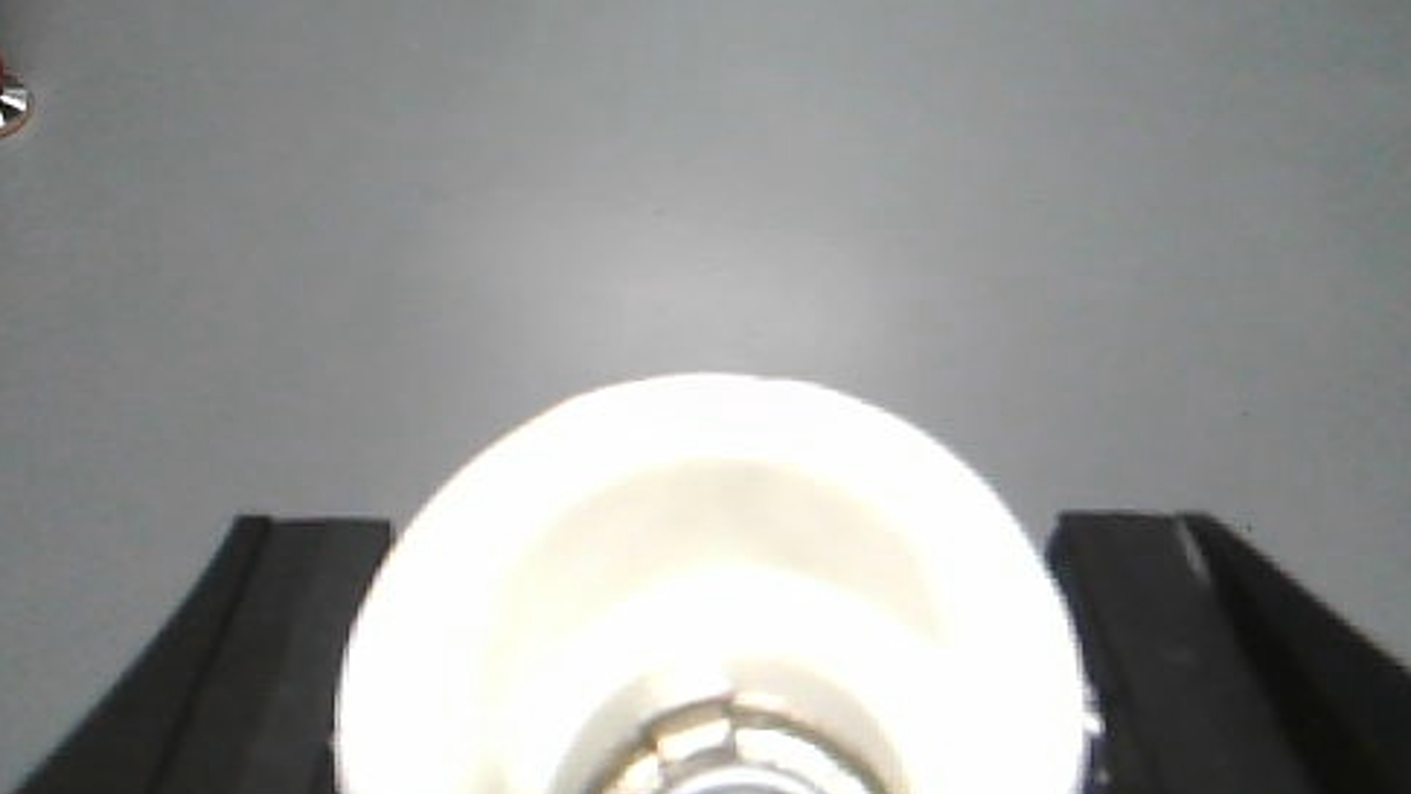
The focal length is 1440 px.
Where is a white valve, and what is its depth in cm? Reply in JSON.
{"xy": [711, 682], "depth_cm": 10.8}
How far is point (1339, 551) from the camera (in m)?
1.332
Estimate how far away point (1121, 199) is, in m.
1.534
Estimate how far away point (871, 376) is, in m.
1.413
